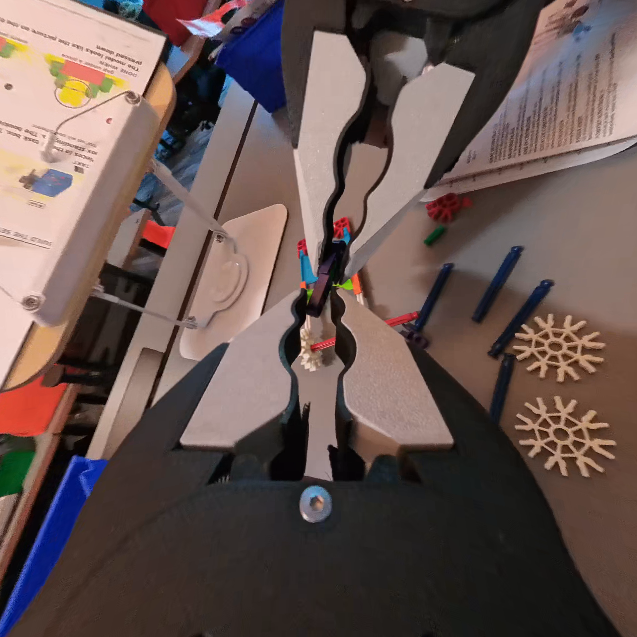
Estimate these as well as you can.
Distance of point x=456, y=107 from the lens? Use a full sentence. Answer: Seen from the camera, point x=456, y=107 lies at a depth of 10.5 centimeters.
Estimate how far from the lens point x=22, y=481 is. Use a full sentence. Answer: Point x=22, y=481 sits 126.7 centimeters from the camera.
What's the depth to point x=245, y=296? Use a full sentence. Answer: Looking through the camera, point x=245, y=296 is about 34.5 centimeters away.
